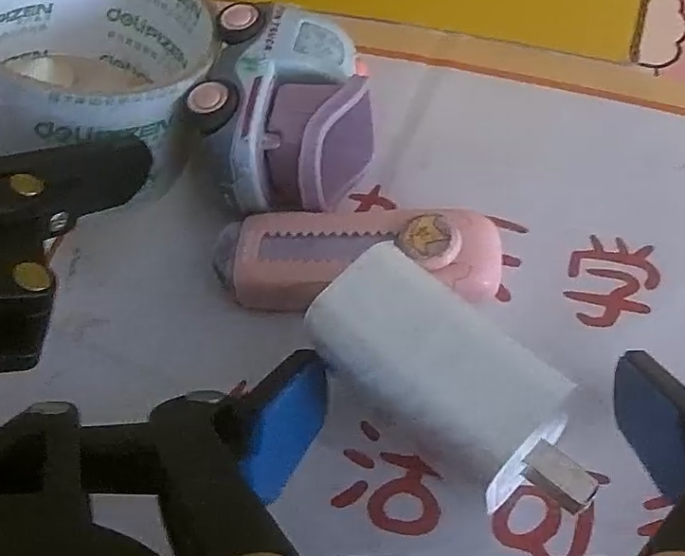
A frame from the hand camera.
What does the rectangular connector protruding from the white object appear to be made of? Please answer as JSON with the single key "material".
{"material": "metal"}
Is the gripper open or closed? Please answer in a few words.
The gripper is open.
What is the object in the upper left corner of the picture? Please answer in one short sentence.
It is a roll of adhesive tape.
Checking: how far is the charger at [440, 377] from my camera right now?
13.0 centimeters.
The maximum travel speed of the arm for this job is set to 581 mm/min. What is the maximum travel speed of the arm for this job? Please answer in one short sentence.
The maximum travel speed of the arm is 581 mm/min.
